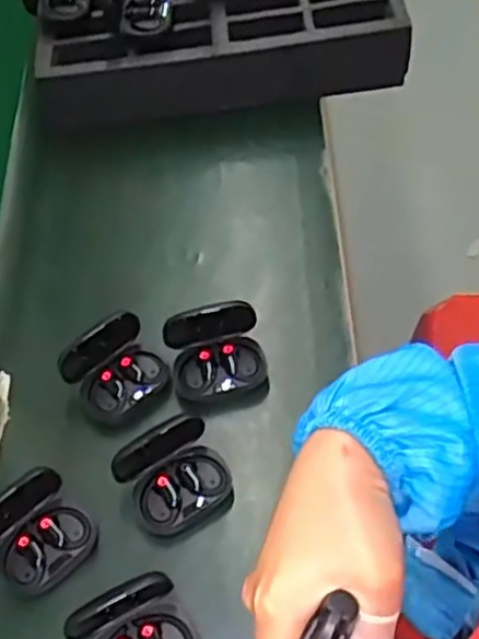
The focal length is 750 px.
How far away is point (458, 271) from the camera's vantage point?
196.9cm

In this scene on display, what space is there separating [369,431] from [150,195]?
0.573 m

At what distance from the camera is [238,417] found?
699mm

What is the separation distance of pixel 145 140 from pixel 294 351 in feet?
1.067

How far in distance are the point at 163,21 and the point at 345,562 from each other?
0.703 meters

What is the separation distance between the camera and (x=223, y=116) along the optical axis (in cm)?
90.3

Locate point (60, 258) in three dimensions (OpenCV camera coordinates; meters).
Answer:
(-0.194, -0.066, 0.808)

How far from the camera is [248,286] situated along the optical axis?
2.561ft

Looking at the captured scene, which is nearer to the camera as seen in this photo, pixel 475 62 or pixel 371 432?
pixel 371 432

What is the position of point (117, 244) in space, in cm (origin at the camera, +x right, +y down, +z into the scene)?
(-13.5, -8.3, 82.9)

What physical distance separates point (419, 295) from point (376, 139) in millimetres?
495

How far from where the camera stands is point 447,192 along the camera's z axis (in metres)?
1.815

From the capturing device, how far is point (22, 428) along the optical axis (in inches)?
28.02

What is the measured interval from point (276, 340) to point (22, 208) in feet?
1.026

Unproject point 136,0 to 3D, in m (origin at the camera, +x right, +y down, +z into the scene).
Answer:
(-0.120, -0.370, 0.880)

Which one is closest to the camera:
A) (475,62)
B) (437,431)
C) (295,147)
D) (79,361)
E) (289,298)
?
(437,431)

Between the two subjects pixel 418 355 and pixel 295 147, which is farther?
pixel 295 147

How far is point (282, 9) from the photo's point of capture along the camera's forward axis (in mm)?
883

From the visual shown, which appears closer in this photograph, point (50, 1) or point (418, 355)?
point (418, 355)

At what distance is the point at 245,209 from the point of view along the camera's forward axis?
840 millimetres

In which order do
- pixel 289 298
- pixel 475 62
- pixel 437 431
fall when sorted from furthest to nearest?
pixel 475 62, pixel 289 298, pixel 437 431

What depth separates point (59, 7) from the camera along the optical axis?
0.883 metres

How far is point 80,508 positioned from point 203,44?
54.1 centimetres
